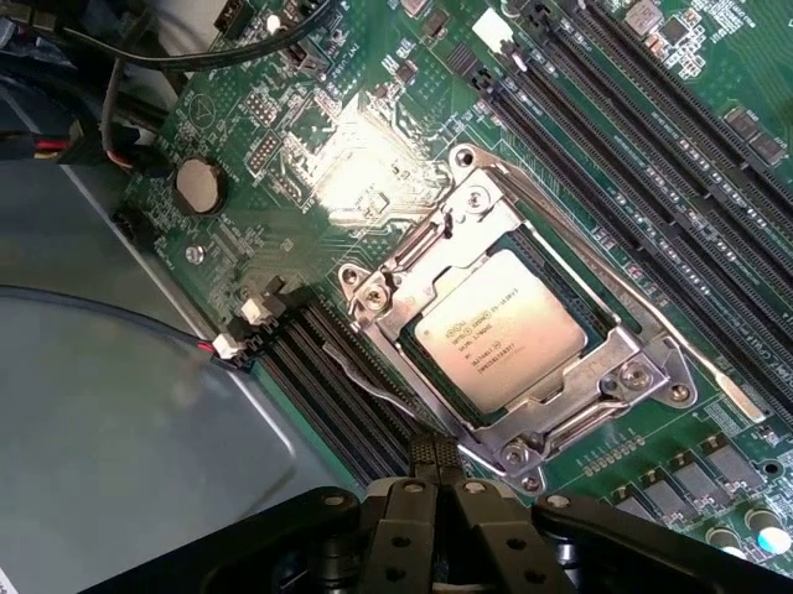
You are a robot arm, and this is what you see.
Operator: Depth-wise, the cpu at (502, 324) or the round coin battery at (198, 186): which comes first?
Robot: Closer: the cpu
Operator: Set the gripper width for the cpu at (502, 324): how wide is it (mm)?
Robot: Roughly 41 mm.
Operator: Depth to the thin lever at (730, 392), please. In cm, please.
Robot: Somewhere near 13.4 cm.
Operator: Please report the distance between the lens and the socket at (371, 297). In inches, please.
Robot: Roughly 6.4 in from the viewpoint.
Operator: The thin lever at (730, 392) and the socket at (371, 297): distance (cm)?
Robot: My estimate is 10.9 cm.
